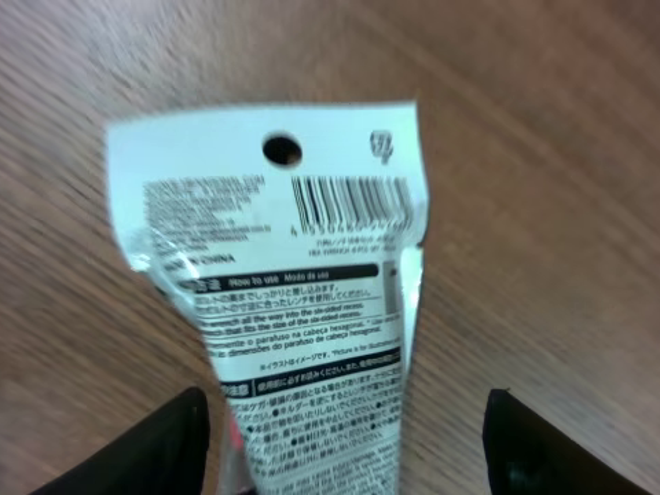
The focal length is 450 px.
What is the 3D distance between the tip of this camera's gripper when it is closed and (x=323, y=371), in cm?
0.9

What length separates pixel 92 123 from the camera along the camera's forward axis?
0.119 metres

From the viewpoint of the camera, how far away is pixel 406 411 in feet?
0.427

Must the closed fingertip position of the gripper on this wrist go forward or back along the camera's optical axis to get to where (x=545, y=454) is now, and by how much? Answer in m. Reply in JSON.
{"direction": "back", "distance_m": 0.029}

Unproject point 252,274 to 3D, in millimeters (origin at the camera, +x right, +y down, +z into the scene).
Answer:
(-16, 6, 94)

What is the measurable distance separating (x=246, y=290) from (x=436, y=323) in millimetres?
61

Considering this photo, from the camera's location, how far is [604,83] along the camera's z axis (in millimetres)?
128

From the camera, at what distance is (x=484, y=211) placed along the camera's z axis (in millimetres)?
128

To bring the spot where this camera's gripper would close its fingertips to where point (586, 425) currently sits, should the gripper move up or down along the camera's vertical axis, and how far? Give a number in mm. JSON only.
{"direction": "down", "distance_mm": 21}

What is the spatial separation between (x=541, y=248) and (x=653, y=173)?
0.042 m

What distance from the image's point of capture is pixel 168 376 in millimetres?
125

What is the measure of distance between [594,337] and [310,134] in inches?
4.12

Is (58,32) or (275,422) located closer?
(275,422)

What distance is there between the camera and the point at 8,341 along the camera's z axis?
0.121m

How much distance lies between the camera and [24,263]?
12.0 centimetres

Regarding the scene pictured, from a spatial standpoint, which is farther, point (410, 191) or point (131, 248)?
point (410, 191)

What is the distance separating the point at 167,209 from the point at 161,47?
5.3 cm

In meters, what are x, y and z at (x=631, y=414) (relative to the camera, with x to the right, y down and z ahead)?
(0.095, 0.052, 0.135)

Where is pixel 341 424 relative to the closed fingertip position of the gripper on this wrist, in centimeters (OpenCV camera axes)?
(-0.1, 0.6, 0.8)

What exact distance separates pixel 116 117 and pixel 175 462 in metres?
0.088

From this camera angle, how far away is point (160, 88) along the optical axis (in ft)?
0.393

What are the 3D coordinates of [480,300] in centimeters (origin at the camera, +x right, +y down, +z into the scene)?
(4.4, 1.6, 12.9)

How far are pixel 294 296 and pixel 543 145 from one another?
8.7 centimetres

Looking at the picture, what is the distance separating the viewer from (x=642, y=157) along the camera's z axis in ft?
0.427
